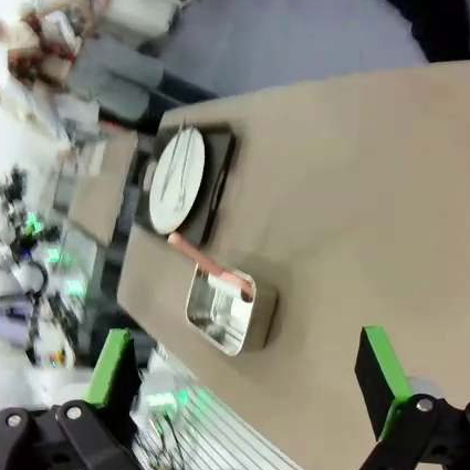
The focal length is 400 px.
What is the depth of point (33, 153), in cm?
387.2
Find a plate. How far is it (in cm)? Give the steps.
Position in the image: (166, 192)
Opposite edges: (160, 234), (193, 127)
Size in the image = √((193 - 160)² + (234 - 127)²) = 112 px
True size ≈ 26.8 cm
Distance = focal length · true size / size in the image = 400 · 26.8 / 112 = 95.7 cm
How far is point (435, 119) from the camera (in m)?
0.463
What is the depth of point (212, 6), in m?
3.564
